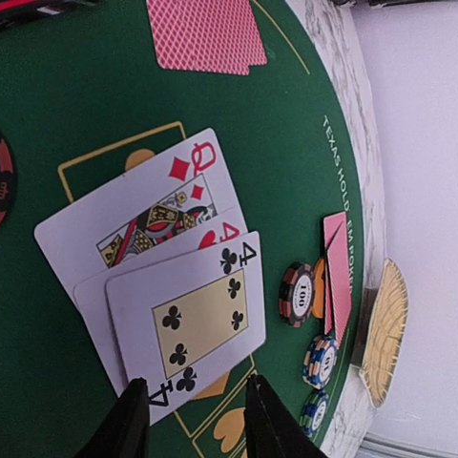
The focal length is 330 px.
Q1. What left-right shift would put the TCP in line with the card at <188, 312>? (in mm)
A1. My estimate is 3 mm to the left.

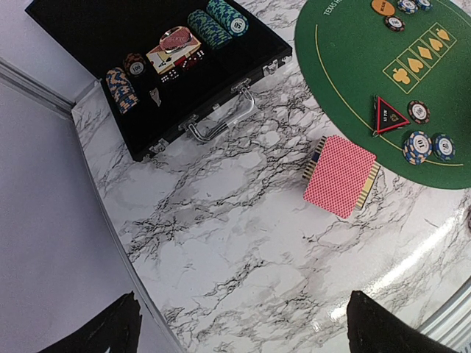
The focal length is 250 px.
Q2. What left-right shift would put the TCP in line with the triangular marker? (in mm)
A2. My estimate is 216 mm to the right.

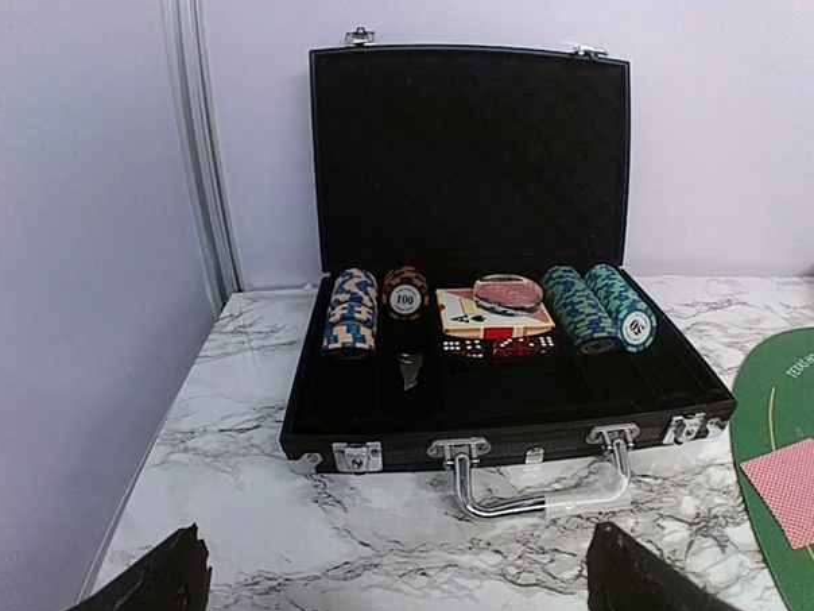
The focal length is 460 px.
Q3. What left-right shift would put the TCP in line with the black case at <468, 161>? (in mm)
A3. My estimate is 66 mm to the right.

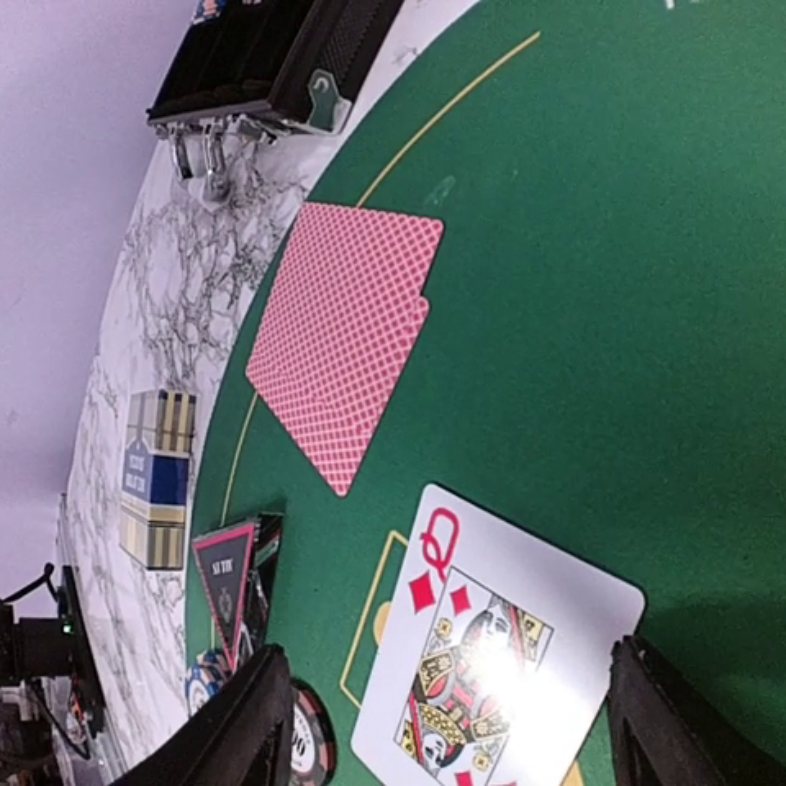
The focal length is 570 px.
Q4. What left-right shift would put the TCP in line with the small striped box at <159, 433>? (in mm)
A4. My estimate is 140 mm to the left.

